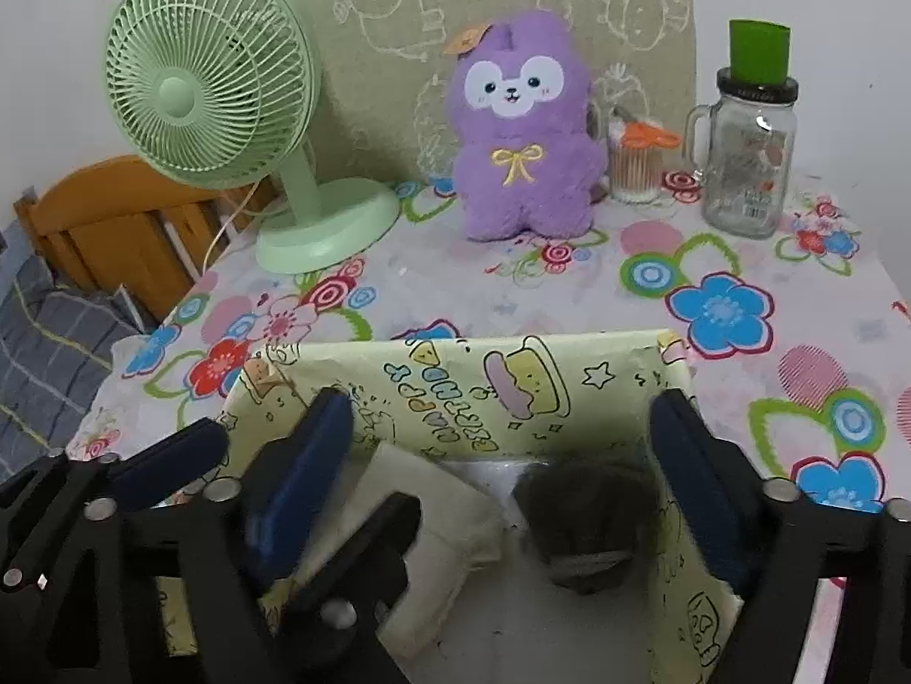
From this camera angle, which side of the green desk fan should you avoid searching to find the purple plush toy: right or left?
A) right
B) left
B) left
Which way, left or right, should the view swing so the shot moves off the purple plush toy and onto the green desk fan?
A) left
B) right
A) left
